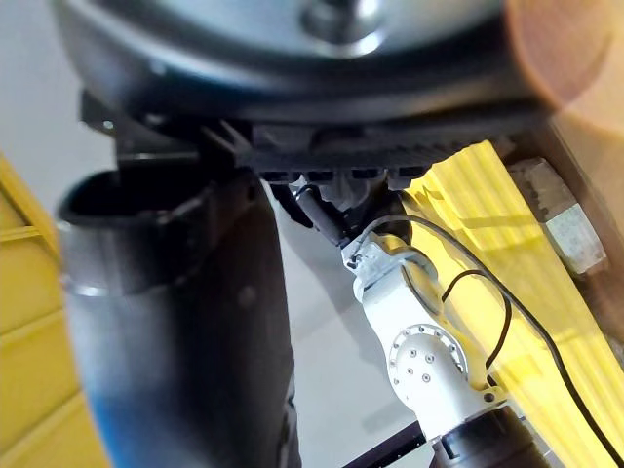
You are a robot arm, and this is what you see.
Out of the point at (x=306, y=167) and the point at (x=293, y=97), closest to the camera is the point at (x=293, y=97).
From the lens, the point at (x=496, y=425) is about 20.9 cm away.
Taking depth into account, the point at (x=306, y=167) and the point at (x=221, y=283) are 3.4 cm apart.
The image puts the point at (x=590, y=39) at a depth of 4.4 cm.
The distance of the point at (x=260, y=342) from the point at (x=496, y=425) is about 23.5 cm.
The camera sees the point at (x=134, y=449) at a depth of 4.4 cm.
